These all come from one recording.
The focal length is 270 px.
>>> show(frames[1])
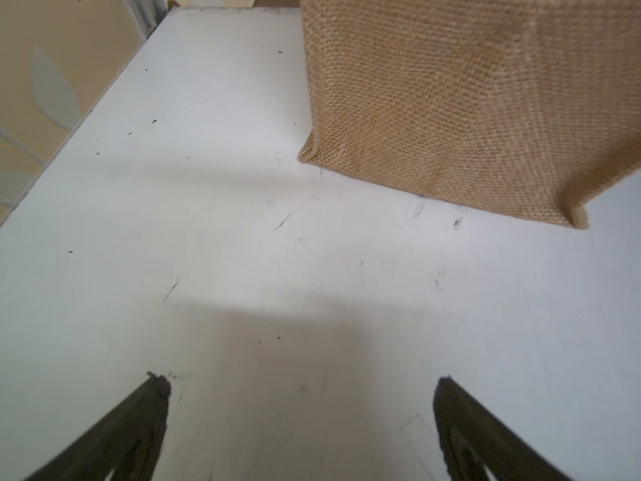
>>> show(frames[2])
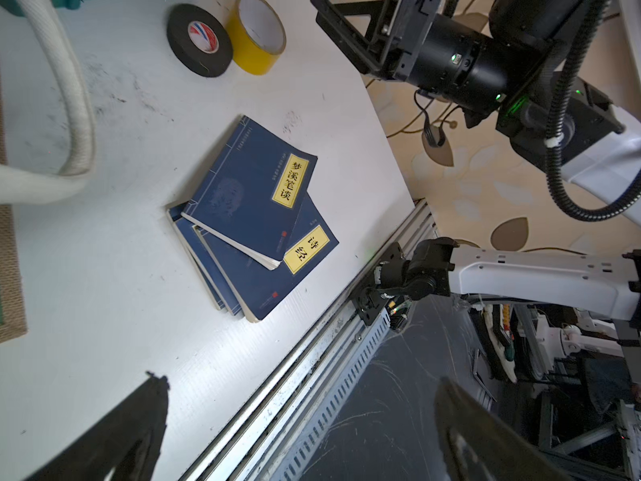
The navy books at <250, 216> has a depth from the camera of 33.1 cm.
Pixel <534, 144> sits 26.7 cm from the camera.
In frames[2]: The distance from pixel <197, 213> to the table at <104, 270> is 10.7 cm.
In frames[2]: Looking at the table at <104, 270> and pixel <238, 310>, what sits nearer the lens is the table at <104, 270>.
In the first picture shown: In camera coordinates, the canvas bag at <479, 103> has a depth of 12.2 cm.
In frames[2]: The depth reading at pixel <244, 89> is 41.2 cm.
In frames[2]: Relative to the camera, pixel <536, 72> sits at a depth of 25.4 cm.
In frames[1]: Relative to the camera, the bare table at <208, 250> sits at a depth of 16.7 cm.
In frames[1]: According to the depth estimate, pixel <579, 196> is 15.6 cm from the camera.
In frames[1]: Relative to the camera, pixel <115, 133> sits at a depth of 22.3 cm.
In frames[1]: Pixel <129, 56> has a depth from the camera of 33.6 cm.
